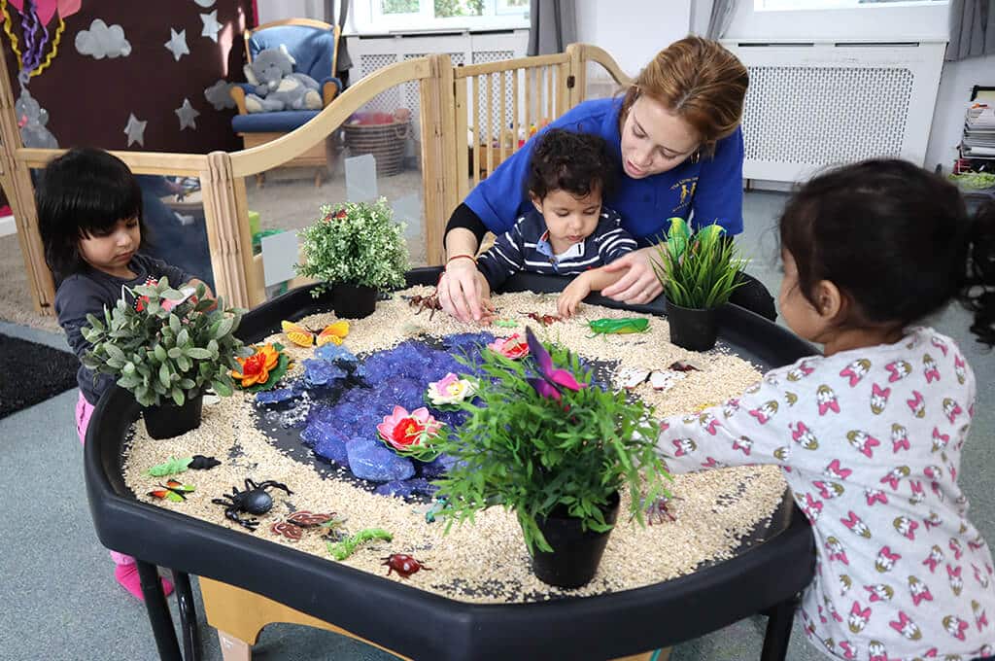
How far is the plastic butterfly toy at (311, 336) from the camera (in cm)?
143.8
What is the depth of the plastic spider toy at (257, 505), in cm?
93.8
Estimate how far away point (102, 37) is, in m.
3.965
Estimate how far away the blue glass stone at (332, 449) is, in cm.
107.8
